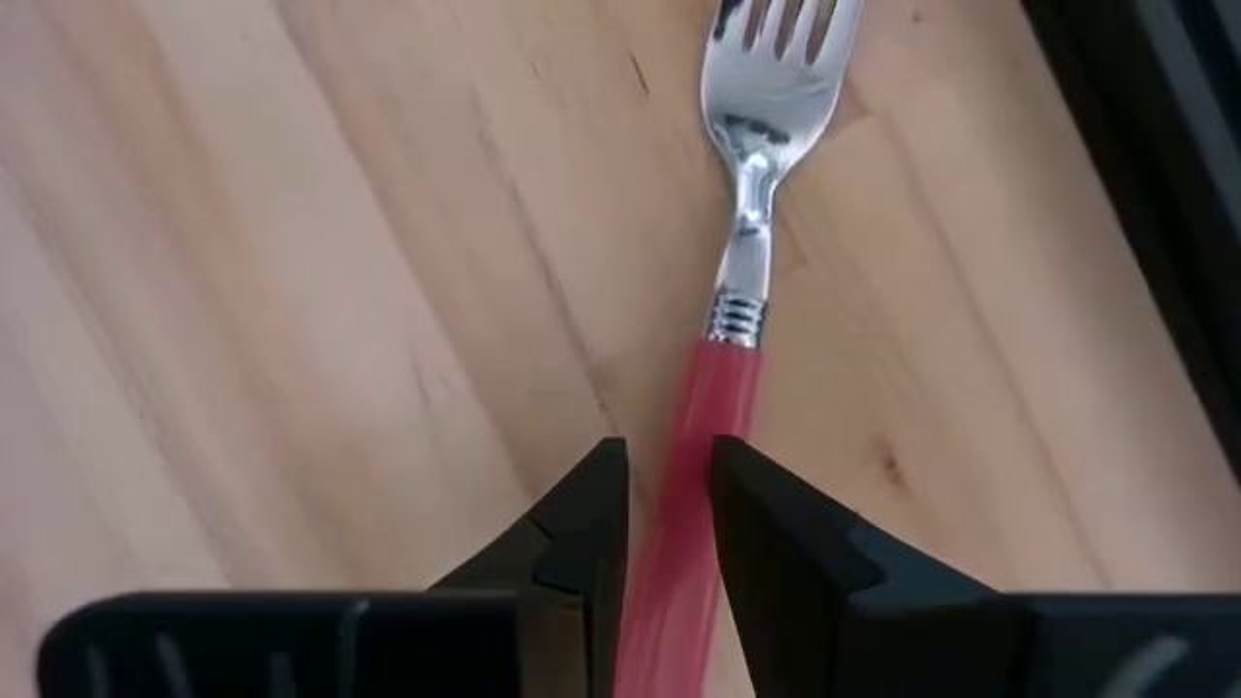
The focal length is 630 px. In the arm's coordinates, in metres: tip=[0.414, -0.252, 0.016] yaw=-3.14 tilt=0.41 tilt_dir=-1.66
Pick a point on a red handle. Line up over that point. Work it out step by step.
Red handle: pixel (702, 396)
Going straight down, the gripper lands at: (673, 456)
Error right in the picture ~ 0.005 m
Error up in the picture ~ 0.011 m
Picture right, in the arm's axes = (cos(yaw), sin(yaw)) = (cos(-3.14), sin(-3.14)) = (-1.000, -0.002)
Picture up, in the arm's axes = (-sin(yaw), cos(yaw)) = (0.002, -1.000)
Move = error right * picture right + error up * picture up = 0.005 * (-1.000, -0.002) + 0.011 * (0.002, -1.000) = (-0.005, -0.011) m
Target = tip + move = (0.414, -0.252) + (-0.005, -0.011) = (0.409, -0.263) m
Distance to move = sqrt((-0.005)**2 + (-0.011)**2) = 0.012 m
Lined up already (within 0.02 m)? 0.012 < 0.02, so yes
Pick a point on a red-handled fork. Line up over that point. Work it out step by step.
Red-handled fork: pixel (741, 291)
Going straight down, the gripper lands at: (673, 456)
Error right in the picture ~ 0.012 m
Error up in the picture ~ 0.030 m
Picture right, in the arm's axes = (cos(yaw), sin(yaw)) = (cos(-3.14), sin(-3.14)) = (-1.000, -0.002)
Picture up, in the arm's axes = (-sin(yaw), cos(yaw)) = (0.002, -1.000)
Move = error right * picture right + error up * picture up = 0.012 * (-1.000, -0.002) + 0.030 * (0.002, -1.000) = (-0.012, -0.030) m
Target = tip + move = (0.414, -0.252) + (-0.012, -0.030) = (0.402, -0.282) m
Distance to move = sqrt((-0.012)**2 + (-0.030)**2) = 0.032 m
Lined up already (within 0.02 m)? 0.032 >= 0.02, so no
